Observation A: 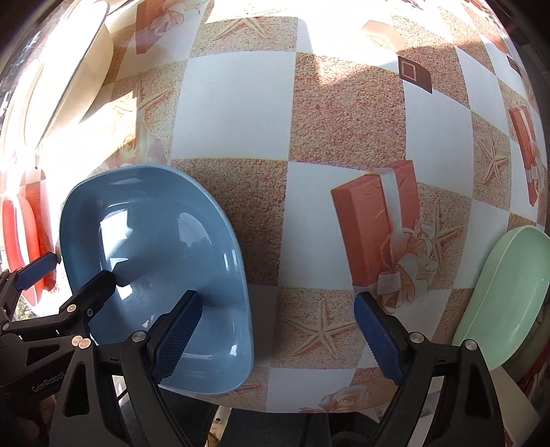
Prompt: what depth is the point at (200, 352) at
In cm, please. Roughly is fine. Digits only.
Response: 13

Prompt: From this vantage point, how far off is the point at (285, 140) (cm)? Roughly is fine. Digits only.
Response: 10

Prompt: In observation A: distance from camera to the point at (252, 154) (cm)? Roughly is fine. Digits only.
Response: 11

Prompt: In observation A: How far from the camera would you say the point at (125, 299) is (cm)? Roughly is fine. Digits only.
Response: 12

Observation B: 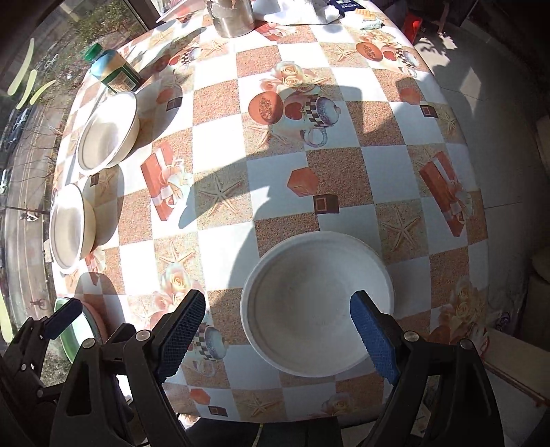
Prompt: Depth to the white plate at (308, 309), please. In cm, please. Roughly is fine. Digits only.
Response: 20

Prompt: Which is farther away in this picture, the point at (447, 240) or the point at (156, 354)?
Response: point at (447, 240)

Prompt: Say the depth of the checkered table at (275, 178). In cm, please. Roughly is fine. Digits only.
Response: 21

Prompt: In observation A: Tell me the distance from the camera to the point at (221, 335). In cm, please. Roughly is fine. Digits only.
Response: 13

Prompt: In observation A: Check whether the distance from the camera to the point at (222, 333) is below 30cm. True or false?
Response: True.

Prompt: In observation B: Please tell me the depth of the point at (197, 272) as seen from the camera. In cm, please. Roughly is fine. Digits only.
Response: 22

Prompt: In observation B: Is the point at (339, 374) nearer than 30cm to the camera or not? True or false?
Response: True.

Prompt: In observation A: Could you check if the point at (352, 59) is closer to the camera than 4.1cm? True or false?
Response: False.

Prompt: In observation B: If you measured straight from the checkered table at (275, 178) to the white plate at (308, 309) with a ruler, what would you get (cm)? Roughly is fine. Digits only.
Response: 13

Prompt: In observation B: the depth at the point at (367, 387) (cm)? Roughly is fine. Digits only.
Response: 19

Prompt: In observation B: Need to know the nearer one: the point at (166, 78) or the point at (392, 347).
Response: point at (392, 347)

